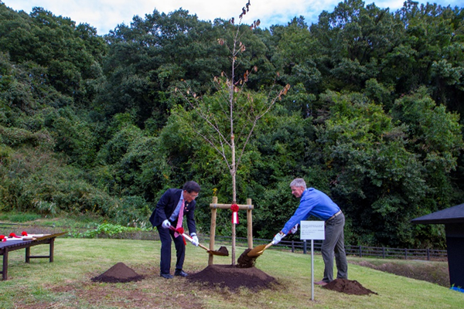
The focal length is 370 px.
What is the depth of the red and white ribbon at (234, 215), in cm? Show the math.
Edge pixels: (234, 203), (234, 224)
Real size: about 35.5 cm
Size in pixels = 224 - 203 = 21 px
Depth = focal length * real size / size in pixels = 370 * 35.5 / 21 = 625.5 cm
